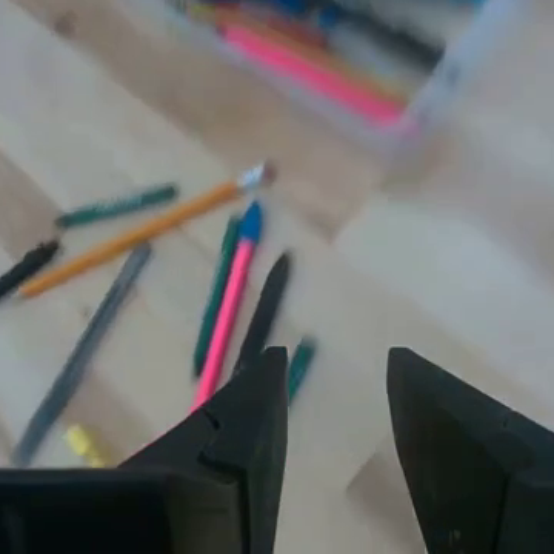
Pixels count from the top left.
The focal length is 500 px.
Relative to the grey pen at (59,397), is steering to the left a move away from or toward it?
toward
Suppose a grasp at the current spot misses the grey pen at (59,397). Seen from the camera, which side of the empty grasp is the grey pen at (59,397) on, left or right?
left
